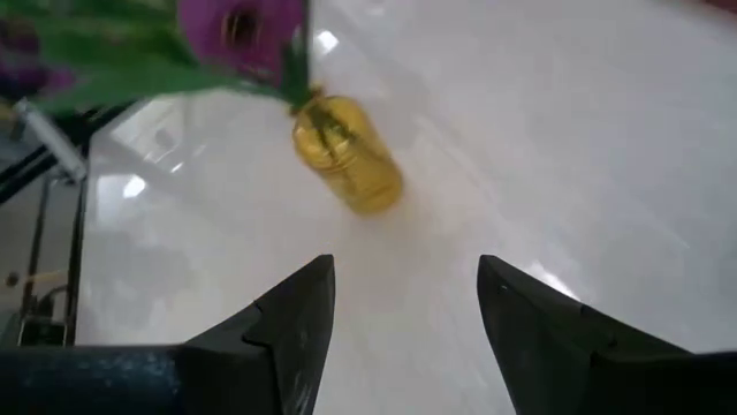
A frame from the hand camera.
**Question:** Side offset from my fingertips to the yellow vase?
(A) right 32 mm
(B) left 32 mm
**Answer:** (B) left 32 mm

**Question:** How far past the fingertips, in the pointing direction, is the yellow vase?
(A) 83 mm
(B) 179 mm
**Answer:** (B) 179 mm

